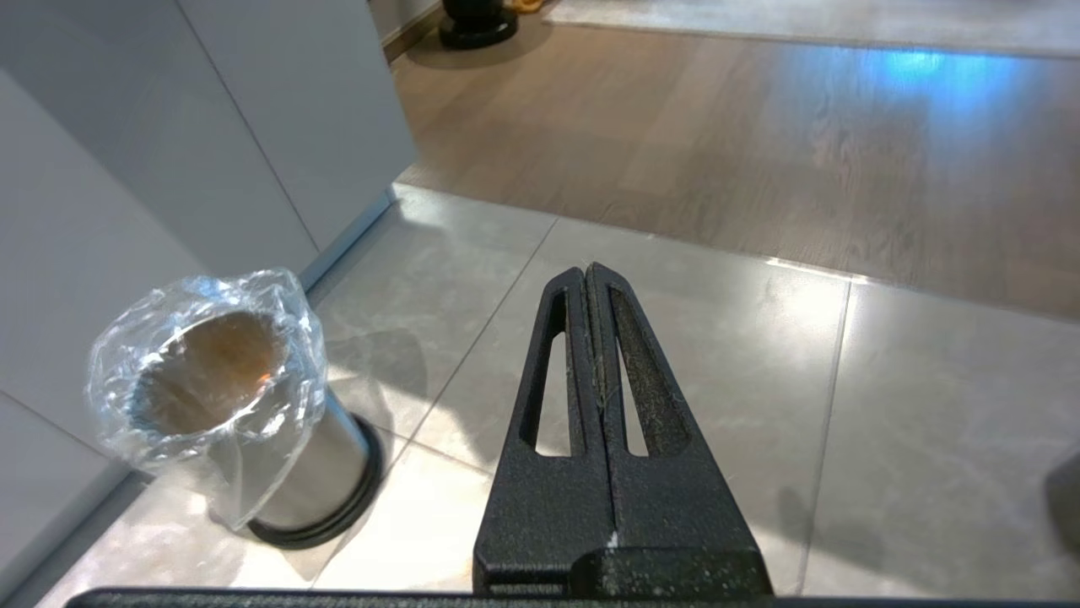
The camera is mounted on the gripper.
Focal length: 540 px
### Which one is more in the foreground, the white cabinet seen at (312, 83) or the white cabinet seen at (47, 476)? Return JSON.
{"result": "white cabinet seen at (47, 476)"}

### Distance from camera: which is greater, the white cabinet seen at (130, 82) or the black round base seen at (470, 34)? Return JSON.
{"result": "black round base"}

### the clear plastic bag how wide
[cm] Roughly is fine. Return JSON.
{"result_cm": 27}

